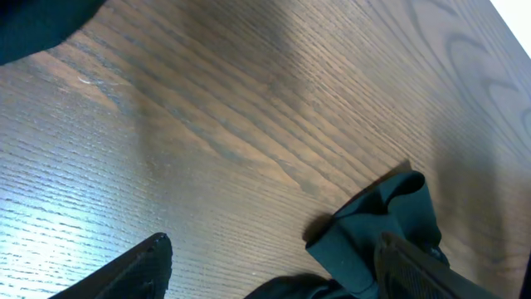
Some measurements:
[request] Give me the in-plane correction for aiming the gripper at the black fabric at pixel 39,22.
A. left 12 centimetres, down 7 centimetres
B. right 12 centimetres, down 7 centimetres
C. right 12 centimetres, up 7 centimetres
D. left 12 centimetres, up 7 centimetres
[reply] D.
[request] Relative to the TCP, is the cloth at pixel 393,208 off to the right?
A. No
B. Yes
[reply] B.
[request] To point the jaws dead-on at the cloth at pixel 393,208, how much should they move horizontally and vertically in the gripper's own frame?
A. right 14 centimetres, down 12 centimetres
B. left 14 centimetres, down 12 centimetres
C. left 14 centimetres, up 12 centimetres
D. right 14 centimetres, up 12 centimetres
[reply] A.
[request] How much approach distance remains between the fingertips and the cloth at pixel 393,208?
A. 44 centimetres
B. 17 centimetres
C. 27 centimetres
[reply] B.
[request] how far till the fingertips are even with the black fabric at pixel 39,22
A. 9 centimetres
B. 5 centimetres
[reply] A.
